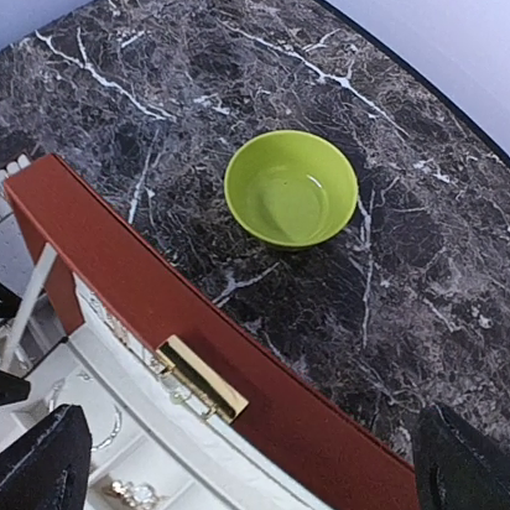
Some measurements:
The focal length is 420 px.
Which horizontal direction in the frame leads the lime-green bowl at (292, 188) to the raised lid?
=> left
left or right: which way does the gold fitting go to reach the lime-green bowl at (292, 188)?
=> right
Is the gold fitting supposed to come closer to the camera or go farther from the camera to get to the lime-green bowl at (292, 188)?
=> farther
relative to the camera, is the lime-green bowl at (292, 188) farther or closer than the raised lid?
=> farther
From what you can see on screen, is the lime-green bowl at (292, 188) up or down from the gold fitting?
=> up
